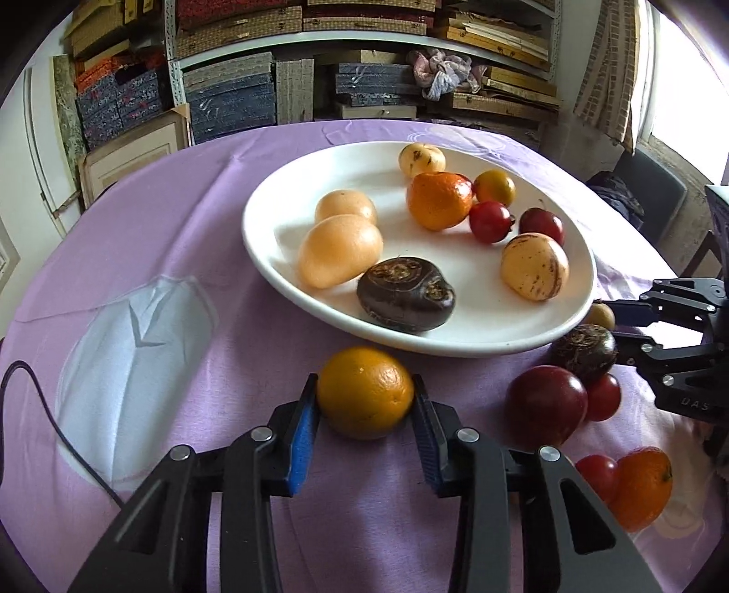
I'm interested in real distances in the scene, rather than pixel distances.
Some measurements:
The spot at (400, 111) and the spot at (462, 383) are 131.8 cm apart.
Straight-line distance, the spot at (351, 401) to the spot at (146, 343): 14.4 cm.
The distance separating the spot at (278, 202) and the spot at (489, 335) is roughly 17.3 cm.
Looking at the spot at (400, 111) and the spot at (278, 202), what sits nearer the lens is the spot at (278, 202).
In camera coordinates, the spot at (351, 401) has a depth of 9.7 cm.
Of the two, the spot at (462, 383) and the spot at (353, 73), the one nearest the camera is the spot at (462, 383).
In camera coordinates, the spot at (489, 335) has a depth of 13.9 cm.
